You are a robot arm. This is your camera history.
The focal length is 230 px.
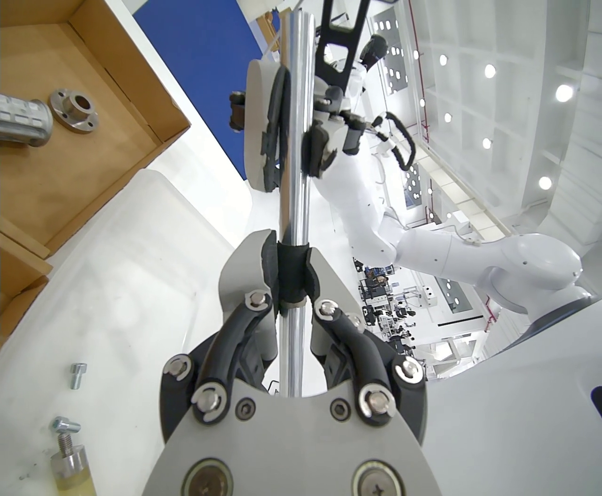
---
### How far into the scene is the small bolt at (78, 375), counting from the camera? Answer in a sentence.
The range from the camera to the small bolt at (78, 375) is 18.6 centimetres.

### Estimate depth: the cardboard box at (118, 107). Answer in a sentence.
The depth of the cardboard box at (118, 107) is 32.0 centimetres.

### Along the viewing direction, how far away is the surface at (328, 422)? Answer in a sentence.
In this image, the depth of the surface at (328, 422) is roughly 5.6 centimetres.

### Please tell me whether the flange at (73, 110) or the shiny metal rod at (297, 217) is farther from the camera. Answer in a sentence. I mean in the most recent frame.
As for the flange at (73, 110) and the shiny metal rod at (297, 217), the farther away is the flange.

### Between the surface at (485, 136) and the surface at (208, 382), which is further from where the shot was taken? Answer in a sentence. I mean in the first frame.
Out of the surface at (208, 382) and the surface at (485, 136), the one further from the camera is the surface at (485, 136).

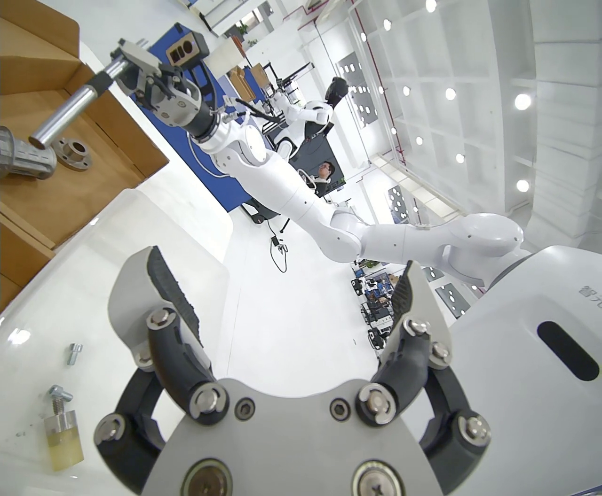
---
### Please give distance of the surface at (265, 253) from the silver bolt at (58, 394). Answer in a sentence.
The vector from the surface at (265, 253) to the silver bolt at (58, 394) has a length of 244.0 centimetres.

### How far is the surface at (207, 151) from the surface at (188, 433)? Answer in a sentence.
A straight line from the surface at (207, 151) to the surface at (188, 433) would be 44.3 centimetres long.

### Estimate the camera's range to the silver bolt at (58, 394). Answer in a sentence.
Relative to the camera, the silver bolt at (58, 394) sits at a depth of 19.2 centimetres.

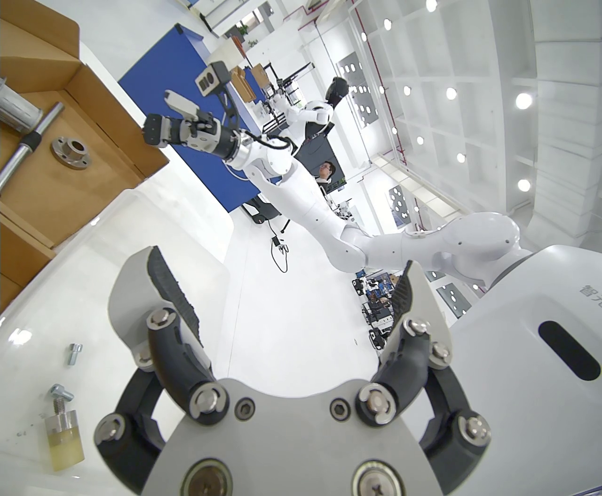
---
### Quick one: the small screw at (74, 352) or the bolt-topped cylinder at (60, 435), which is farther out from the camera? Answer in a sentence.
Depth comparison of the bolt-topped cylinder at (60, 435) and the small screw at (74, 352): the farther is the small screw.

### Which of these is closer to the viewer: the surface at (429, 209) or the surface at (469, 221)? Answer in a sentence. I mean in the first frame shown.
When the surface at (429, 209) and the surface at (469, 221) are compared by distance to the camera, the closer is the surface at (469, 221).

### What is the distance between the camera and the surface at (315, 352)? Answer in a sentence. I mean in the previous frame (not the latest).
The surface at (315, 352) has a depth from the camera of 254.7 centimetres.

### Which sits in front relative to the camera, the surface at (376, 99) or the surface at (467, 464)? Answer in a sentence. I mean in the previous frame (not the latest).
Between the surface at (467, 464) and the surface at (376, 99), the nearer to the camera turns out to be the surface at (467, 464).

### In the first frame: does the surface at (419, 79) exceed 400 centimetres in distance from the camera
Yes.

